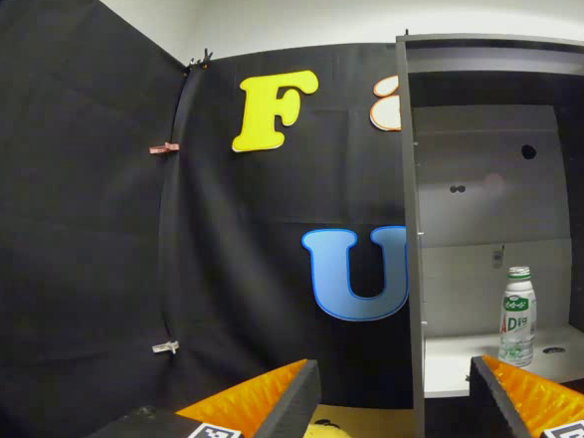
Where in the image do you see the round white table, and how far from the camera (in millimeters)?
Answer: I can't see the round white table here.
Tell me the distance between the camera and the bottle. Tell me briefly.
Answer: Maybe 392 millimeters.
